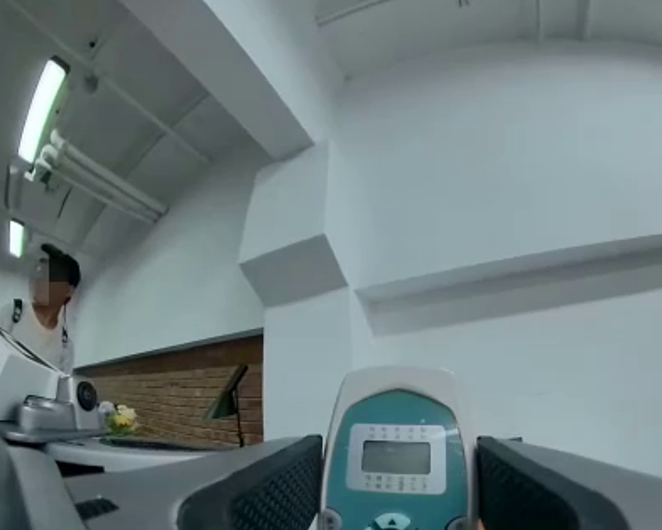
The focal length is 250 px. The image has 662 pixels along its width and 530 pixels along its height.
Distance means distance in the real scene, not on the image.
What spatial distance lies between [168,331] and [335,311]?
1383 mm

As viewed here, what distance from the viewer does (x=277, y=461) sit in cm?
6.4

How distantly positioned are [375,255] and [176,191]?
2.563 metres

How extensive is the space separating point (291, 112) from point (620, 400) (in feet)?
5.444

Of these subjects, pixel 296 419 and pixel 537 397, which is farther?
pixel 296 419

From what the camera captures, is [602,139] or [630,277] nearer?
[630,277]

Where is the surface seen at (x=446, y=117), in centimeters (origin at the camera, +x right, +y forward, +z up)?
(51.0, 109.8, 73.8)

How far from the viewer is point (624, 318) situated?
49.8 centimetres

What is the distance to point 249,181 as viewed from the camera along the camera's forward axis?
5.829 ft

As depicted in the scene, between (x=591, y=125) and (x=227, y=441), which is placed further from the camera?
(x=227, y=441)

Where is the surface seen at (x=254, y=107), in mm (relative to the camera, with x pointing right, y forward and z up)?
(-345, 1059, 668)

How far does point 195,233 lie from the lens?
1.925 meters

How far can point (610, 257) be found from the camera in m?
0.594

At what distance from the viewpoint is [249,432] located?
3.689 ft

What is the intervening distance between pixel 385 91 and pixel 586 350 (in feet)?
5.547

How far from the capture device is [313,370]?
0.855 m

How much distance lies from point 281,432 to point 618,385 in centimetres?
121.9

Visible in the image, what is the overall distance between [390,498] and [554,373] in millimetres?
910

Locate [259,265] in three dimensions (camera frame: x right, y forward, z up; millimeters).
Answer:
(-280, 1025, 0)

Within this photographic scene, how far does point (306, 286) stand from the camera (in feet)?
3.242

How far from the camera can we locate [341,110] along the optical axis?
61.06 inches

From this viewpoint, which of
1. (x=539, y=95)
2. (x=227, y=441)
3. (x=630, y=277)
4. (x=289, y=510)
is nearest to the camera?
(x=289, y=510)

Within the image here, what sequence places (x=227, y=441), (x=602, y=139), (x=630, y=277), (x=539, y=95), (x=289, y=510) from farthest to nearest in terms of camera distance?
(x=227, y=441), (x=539, y=95), (x=602, y=139), (x=630, y=277), (x=289, y=510)
